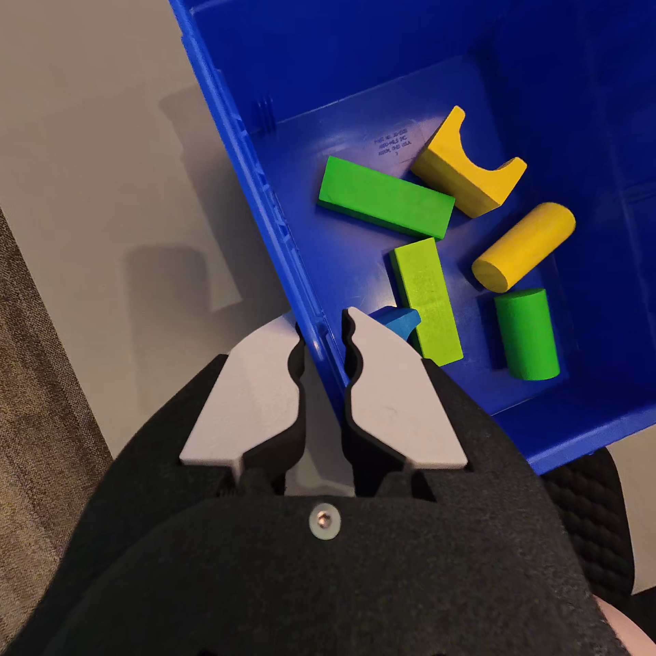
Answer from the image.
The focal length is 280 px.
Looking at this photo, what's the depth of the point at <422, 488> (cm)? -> Around 6.1 cm.
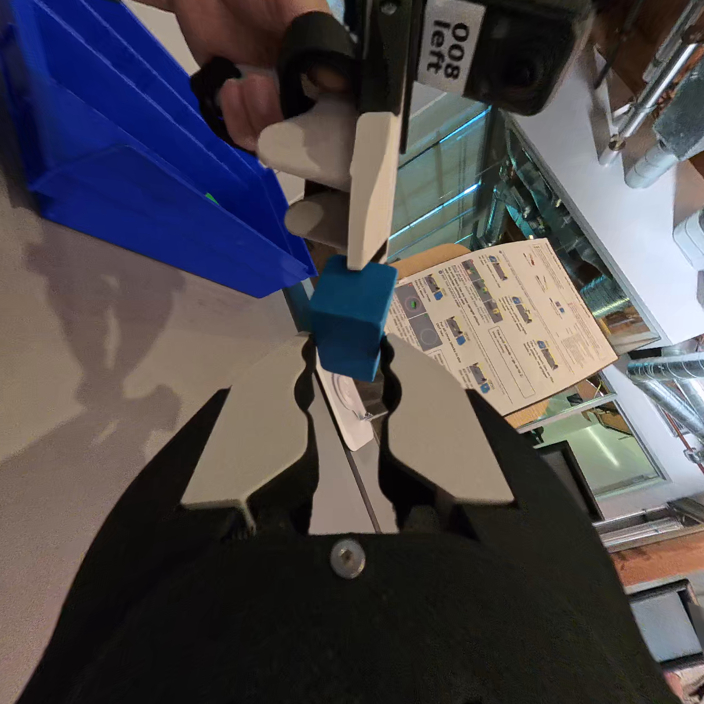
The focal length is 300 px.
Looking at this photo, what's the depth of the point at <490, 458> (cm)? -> Around 7.2 cm.
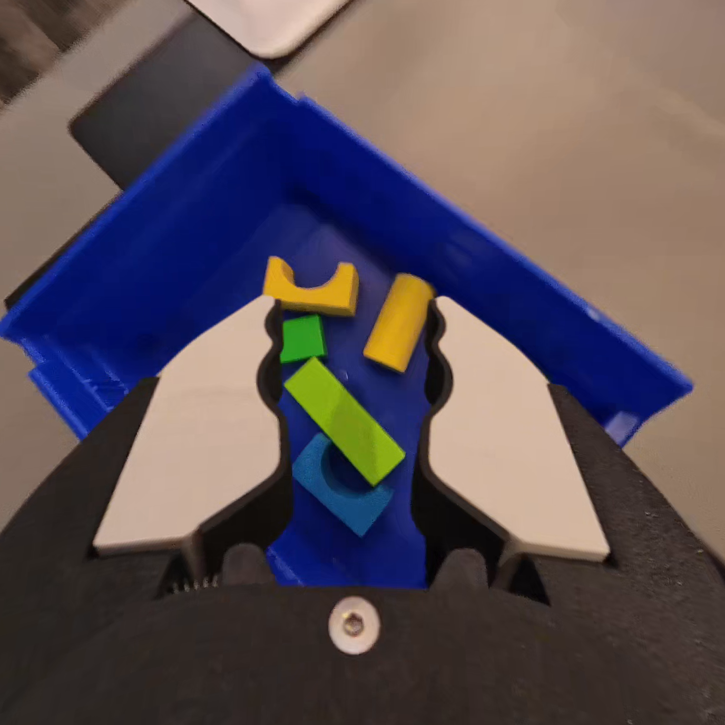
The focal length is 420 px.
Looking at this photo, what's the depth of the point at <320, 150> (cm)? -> Around 25.6 cm.
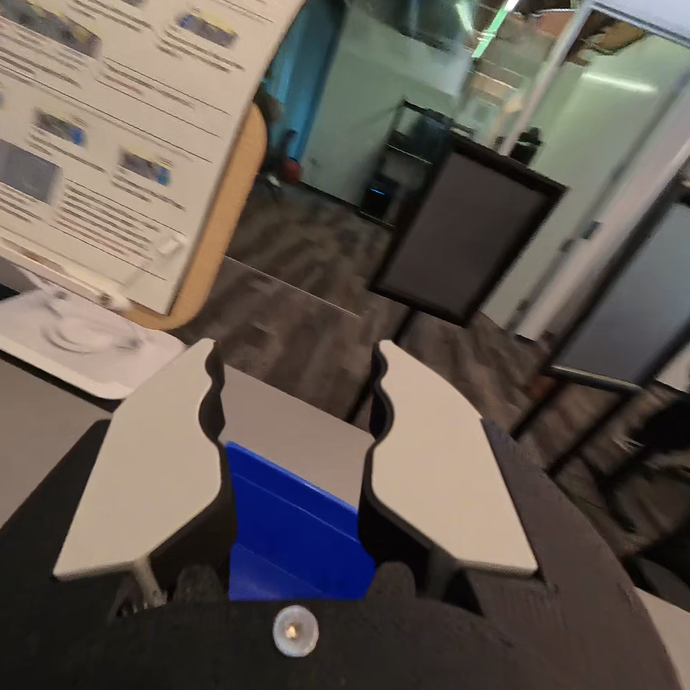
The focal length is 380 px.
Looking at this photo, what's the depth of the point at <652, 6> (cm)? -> Around 296.8 cm.
